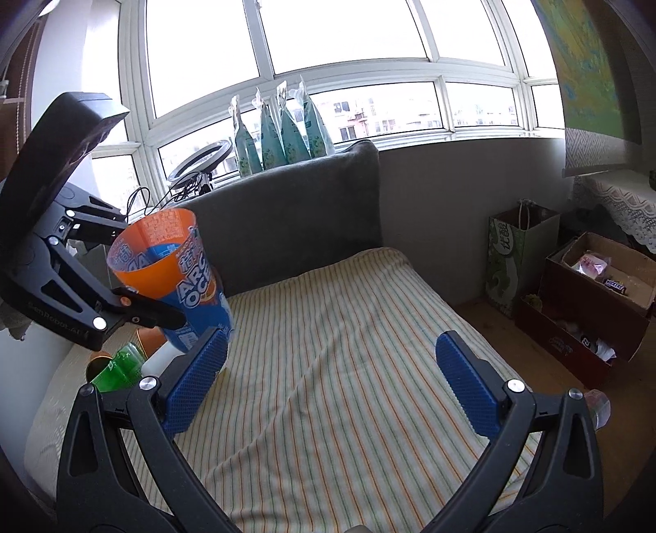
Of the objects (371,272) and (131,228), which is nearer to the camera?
(131,228)

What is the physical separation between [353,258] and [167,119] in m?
1.218

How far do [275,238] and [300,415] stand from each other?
1.112ft

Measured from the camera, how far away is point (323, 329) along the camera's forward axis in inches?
12.44

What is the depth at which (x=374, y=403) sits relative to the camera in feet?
0.659

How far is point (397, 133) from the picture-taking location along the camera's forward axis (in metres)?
1.173

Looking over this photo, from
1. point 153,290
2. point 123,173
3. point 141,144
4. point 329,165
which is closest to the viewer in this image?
point 153,290

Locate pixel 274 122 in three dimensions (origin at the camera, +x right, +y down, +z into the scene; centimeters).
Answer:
(-14.0, -34.7, 56.4)

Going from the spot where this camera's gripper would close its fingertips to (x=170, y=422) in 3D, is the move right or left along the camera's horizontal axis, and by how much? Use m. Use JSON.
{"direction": "left", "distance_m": 0.050}

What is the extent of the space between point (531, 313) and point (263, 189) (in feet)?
2.106

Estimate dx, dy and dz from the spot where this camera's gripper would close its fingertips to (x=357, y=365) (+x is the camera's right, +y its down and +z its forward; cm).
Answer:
(2.8, 7.5, 12.0)

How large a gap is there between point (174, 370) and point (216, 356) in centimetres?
2.5

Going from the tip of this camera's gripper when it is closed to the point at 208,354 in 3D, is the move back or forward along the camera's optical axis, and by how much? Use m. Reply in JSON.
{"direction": "back", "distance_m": 0.040}

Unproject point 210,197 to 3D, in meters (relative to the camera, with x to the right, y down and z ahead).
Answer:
(-0.226, -0.118, 0.433)

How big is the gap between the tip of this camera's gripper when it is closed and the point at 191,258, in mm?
97

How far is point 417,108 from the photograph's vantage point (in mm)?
1143

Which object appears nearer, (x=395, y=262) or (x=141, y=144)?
(x=395, y=262)

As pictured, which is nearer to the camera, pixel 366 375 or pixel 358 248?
pixel 366 375

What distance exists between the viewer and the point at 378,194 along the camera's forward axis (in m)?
0.470

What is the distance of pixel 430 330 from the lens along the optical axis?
26.0 centimetres

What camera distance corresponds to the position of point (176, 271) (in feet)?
0.441

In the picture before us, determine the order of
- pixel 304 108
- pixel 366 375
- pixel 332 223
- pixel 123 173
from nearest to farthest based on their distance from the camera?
pixel 366 375
pixel 332 223
pixel 304 108
pixel 123 173

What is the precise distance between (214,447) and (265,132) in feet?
2.088

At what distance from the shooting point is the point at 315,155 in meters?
0.605

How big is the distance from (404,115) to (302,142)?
867mm

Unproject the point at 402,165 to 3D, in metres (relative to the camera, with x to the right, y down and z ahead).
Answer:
(0.144, -0.184, 0.459)

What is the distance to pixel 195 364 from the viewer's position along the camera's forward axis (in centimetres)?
7.8
